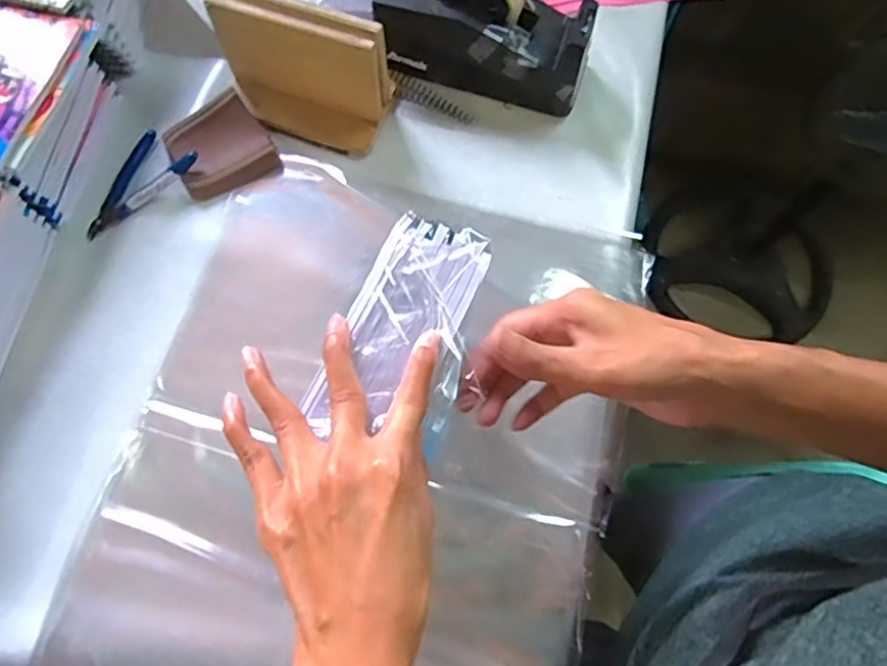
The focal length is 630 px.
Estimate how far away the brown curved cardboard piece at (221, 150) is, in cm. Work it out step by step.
Edge pixels: (183, 183), (269, 133)
Real size ≈ 9.7 cm
Size in pixels = √((269 - 183)² + (183 - 133)²) = 99 px
Distance from the camera = focal length · real size / size in pixels = 630 · 9.7 / 99 = 61.7 cm
